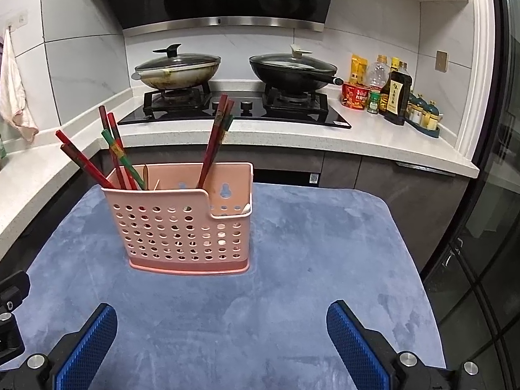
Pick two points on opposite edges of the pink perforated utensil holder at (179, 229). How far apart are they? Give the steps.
True size: about 16.0 cm
Edge pixels: (177, 163), (178, 274)
Size in the image = sqrt((178 - 177)^2 + (274 - 163)^2) = 111 px
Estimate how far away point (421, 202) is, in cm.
72.8
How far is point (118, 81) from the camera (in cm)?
98.5
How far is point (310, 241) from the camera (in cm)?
42.0
